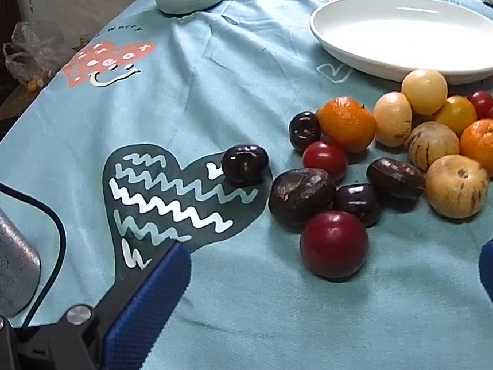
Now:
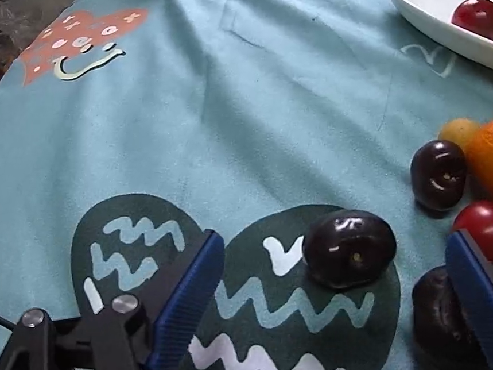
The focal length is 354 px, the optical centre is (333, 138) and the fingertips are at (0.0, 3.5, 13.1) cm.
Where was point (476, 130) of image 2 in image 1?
[326, 104]
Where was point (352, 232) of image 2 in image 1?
[243, 150]
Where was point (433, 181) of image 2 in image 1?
[297, 133]
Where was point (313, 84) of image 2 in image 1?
[253, 89]
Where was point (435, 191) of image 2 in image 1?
[299, 139]
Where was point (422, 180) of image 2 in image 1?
[292, 133]
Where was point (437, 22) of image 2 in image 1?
[335, 47]
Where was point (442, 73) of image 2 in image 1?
[337, 81]
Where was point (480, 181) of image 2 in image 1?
[324, 133]
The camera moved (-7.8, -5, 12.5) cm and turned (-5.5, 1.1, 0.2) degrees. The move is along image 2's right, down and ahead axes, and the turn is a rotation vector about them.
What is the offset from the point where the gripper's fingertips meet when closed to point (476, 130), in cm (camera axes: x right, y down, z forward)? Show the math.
Same point in image 1: (326, 104)
Lens distortion: small
Corrected for the turn = (326, 104) rotated by (5.5, -1.1, -0.2) degrees = (319, 69)
Disparity in x = 319 − 476 = -157 px
Pixels from centre = 319 − 333 = -14 px
Depth = (focal length × move right − pixels from centre × move ahead) ÷ disparity = (354 × (-7.8) − (-14) × 12.5) ÷ (-157) = (-2761.2 − (-175)) ÷ (-157) = -2586.2 ÷ (-157) = 16.5 cm
Right of the camera ≈ 7.0 cm
Down from the camera ≈ -0.4 cm
Offset = (right, down, depth) − fingertips = (7.0, -0.4, 16.5) − (0.0, 3.5, 13.1) = (7.0, -3.9, 3.4) cm
Between the fingers? no
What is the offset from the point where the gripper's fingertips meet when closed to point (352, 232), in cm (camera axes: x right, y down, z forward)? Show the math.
Same point in image 1: (243, 150)
Lens distortion: small
Corrected for the turn = (243, 150) rotated by (5.5, -1.1, -0.2) degrees = (236, 116)
Disparity in x = 236 − 352 = -116 px
Pixels from centre = 236 − 333 = -97 px
Depth = (focal length × move right − pixels from centre × move ahead) ÷ disparity = (354 × (-7.8) − (-97) × 12.5) ÷ (-116) = (-2761.2 − (-1212.5)) ÷ (-116) = -1548.7 ÷ (-116) = 13.4 cm
Right of the camera = (x − centre x) × depth ÷ focal length = (352 − 333) × 13.4 ÷ 354 = 0.7 cm
Down from the camera = (y − centre y) × depth ÷ focal length = (232 − 138) × 13.4 ÷ 354 = 3.6 cm
Offset = (right, down, depth) − fingertips = (0.7, 3.6, 13.4) − (0.0, 3.5, 13.1) = (0.7, 0.1, 0.3) cm
Between the fingers? yes
